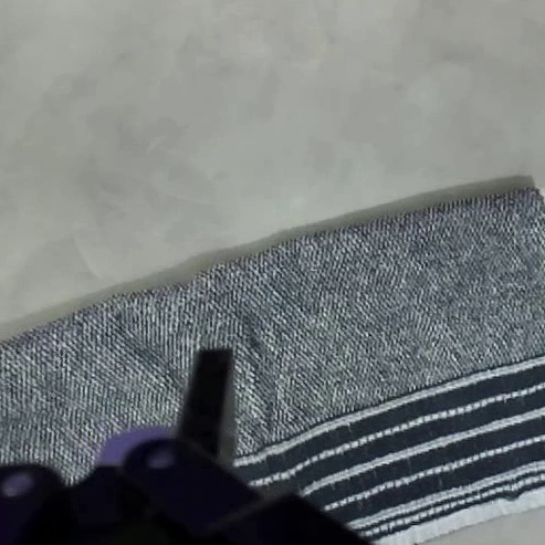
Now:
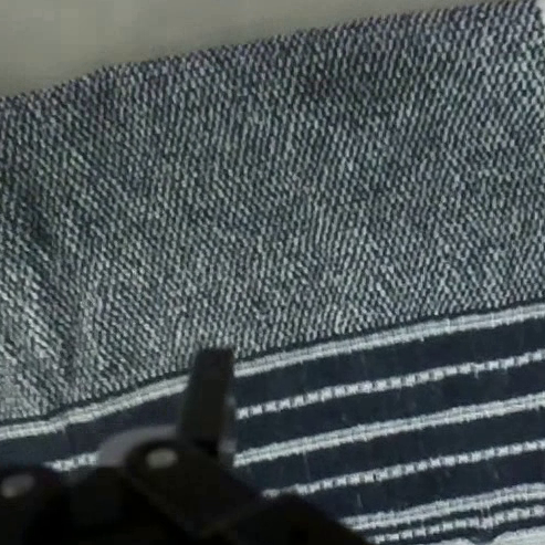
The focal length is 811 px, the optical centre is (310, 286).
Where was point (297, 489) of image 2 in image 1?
[404, 480]
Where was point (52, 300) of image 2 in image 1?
[261, 381]
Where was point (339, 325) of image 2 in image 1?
[428, 380]
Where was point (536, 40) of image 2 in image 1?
[542, 215]
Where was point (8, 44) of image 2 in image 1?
[229, 228]
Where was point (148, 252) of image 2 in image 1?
[316, 347]
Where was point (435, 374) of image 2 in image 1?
[482, 402]
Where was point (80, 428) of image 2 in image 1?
[275, 457]
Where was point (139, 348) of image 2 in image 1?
[311, 405]
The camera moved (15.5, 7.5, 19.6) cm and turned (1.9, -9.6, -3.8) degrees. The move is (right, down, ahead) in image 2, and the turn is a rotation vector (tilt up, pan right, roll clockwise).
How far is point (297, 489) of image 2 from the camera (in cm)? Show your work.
In image 1: (404, 480)
Lens distortion: small
Corrected for the turn = (404, 480) rotated by (-1.9, 9.6, 3.8) degrees = (532, 526)
Disparity in x = 532 - 297 = 235 px
Pixels from centre = 532 - 310 = 222 px
Depth = (focal length * move right - pixels from centre * move ahead) / disparity = (811 * 15.5 - 222 * 19.6) / 235 = (12570.5 - 4351.2) / 235 = 8219.3 / 235 = 35.0 cm
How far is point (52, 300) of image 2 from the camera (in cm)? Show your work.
In image 1: (261, 381)
Lens distortion: small
Corrected for the turn = (261, 381) rotated by (-1.9, 9.6, 3.8) degrees = (390, 410)
Disparity in x = 390 - 52 = 338 px
Pixels from centre = 390 - 310 = 80 px
Depth = (focal length * move right - pixels from centre * move ahead) / disparity = (811 * 15.5 - 80 * 19.6) / 338 = (12570.5 - 1568) / 338 = 11002.5 / 338 = 32.6 cm
